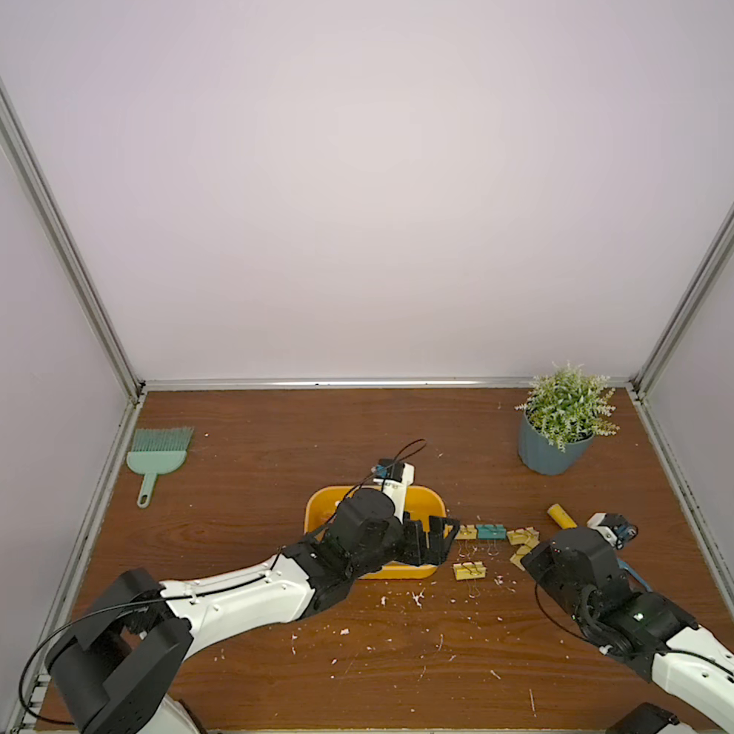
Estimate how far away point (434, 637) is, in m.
0.868
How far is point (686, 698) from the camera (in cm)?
53.1
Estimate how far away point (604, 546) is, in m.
0.609
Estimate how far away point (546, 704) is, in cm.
80.3
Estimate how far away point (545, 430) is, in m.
0.979
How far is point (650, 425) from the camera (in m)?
1.211
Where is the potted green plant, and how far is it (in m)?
(567, 405), 0.961 m
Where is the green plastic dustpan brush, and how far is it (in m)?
(155, 452), 1.122 m
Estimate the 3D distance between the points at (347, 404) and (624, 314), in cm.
61.8
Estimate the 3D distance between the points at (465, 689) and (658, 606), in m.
0.352
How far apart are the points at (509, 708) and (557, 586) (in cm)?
23.6
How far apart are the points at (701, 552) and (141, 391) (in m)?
1.216
